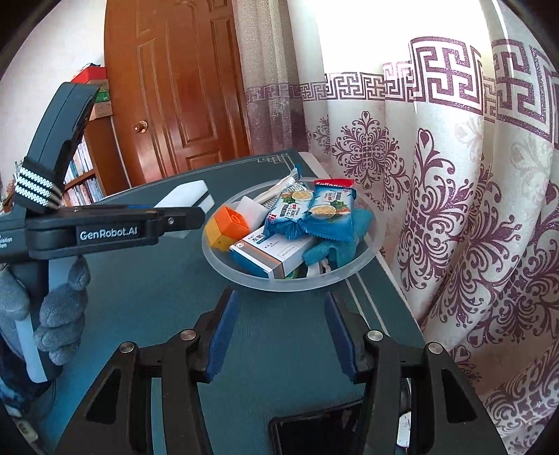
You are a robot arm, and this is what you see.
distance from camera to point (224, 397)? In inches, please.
5.3

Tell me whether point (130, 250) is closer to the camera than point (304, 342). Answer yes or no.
no

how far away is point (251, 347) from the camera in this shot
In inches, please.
6.8

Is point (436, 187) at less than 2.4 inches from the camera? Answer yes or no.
no

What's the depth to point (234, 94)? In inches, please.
34.5

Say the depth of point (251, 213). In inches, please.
10.0

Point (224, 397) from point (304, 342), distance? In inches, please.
3.4

